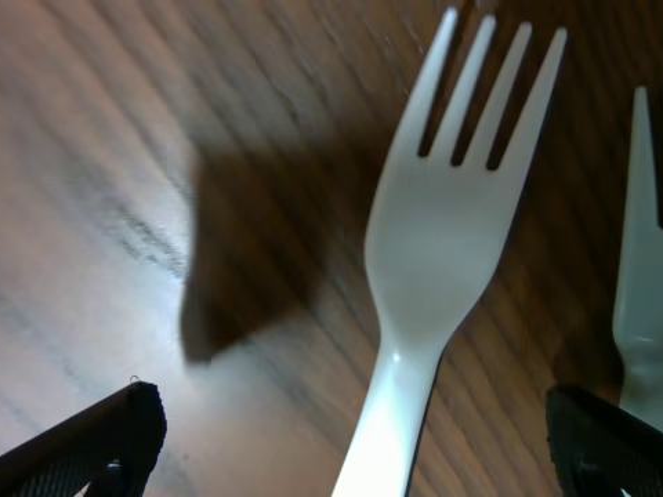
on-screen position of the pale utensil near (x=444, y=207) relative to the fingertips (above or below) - above
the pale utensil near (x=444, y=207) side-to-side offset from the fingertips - 2 cm right
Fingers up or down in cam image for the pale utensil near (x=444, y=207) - up
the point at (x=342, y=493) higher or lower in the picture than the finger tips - lower
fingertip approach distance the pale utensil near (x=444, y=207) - 1 cm
